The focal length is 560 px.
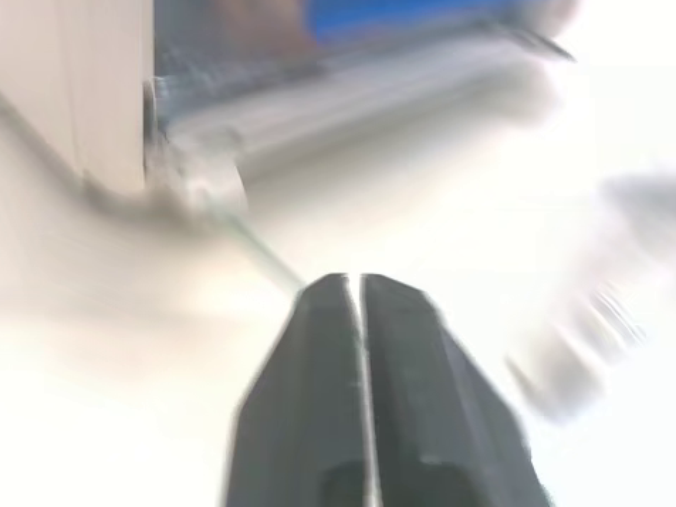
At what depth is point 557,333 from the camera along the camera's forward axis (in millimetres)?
181

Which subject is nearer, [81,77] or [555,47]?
[81,77]

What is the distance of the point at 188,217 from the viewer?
7.34 inches

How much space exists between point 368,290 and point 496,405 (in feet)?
0.09

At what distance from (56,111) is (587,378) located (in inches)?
7.19

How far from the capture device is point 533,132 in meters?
0.28

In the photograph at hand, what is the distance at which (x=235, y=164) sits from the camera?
0.19m

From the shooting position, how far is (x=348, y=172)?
230 millimetres

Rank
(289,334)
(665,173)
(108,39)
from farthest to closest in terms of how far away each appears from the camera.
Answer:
(665,173) → (108,39) → (289,334)

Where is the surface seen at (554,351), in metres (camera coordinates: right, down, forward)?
(0.067, 0.031, 0.176)

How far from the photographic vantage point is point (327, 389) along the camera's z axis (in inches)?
2.58

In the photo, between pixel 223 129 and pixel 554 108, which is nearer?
pixel 223 129

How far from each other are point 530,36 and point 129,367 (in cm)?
27.4

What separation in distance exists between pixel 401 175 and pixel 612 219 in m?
0.09

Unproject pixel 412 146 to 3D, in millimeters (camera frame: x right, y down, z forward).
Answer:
(33, -48, 254)

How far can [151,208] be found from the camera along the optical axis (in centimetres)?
19.2

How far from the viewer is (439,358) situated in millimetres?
72

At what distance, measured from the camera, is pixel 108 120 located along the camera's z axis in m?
0.16

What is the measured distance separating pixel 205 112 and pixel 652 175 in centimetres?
21.1

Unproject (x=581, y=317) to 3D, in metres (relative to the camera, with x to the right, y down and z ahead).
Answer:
(0.081, 0.021, 0.189)

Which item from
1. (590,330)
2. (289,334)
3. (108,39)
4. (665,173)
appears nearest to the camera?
(289,334)

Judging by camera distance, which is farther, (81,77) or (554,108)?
(554,108)
